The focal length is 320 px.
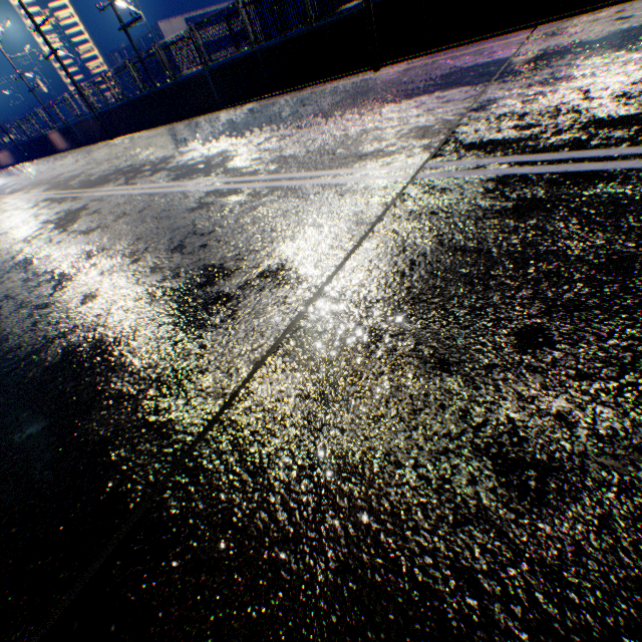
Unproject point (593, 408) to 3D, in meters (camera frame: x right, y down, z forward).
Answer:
(1.12, 0.36, 1.33)

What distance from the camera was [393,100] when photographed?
5.99 metres

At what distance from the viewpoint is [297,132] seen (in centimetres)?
641

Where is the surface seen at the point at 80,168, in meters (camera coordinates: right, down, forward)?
(-9.90, -6.30, 13.23)

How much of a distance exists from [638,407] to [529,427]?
0.41 meters

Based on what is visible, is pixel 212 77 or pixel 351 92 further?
pixel 212 77

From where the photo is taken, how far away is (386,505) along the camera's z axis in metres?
1.29

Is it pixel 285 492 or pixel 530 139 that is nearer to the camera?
pixel 285 492

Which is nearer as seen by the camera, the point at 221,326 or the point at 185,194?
the point at 221,326

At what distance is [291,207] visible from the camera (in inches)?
149

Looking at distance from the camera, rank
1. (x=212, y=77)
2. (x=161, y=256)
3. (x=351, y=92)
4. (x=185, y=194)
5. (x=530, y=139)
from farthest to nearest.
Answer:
(x=212, y=77) → (x=351, y=92) → (x=185, y=194) → (x=161, y=256) → (x=530, y=139)

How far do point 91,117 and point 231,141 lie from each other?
16.9m

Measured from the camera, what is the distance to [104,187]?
8.39 metres

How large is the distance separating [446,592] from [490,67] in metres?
7.53

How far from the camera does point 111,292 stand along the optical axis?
139 inches

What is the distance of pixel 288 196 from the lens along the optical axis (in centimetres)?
407

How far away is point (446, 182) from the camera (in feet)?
10.2

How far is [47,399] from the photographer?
8.11ft

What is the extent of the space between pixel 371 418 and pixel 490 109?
457 cm

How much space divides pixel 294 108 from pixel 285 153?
4010 mm

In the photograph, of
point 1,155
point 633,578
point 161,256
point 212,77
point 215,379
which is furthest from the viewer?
point 1,155

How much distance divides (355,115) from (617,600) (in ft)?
22.6

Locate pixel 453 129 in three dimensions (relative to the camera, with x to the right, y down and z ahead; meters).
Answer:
(1.74, -2.50, 4.20)
